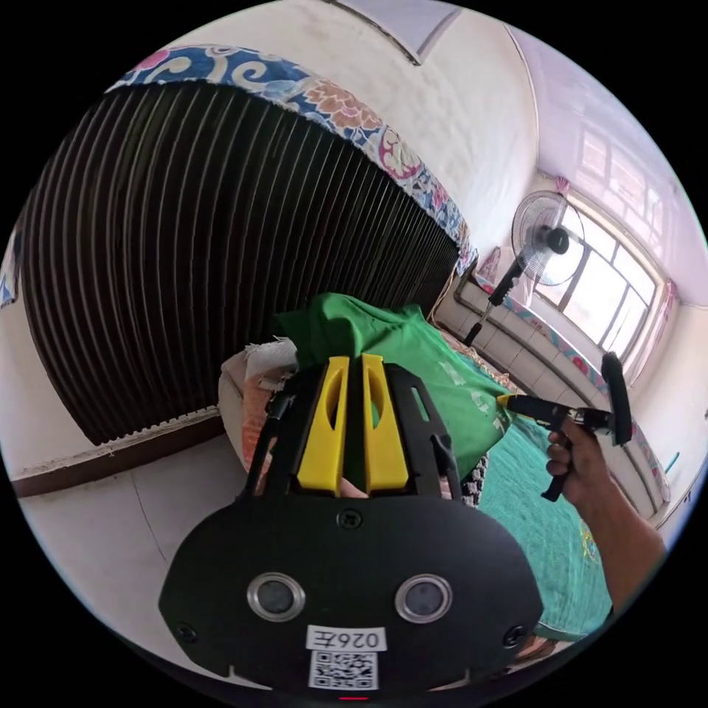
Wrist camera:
What distance separates the point at (313, 529) from the camera in cm?
=> about 4.3 cm
How far off is the point at (337, 535) from whoever took this picture in cm?
=> about 4.2 cm
Find the depth of the point at (393, 521). Report lengths in cm.
=> about 4.5 cm
Compute the depth of the point at (406, 519) in camera coordinates. Report lengths in cm.
=> about 4.5 cm
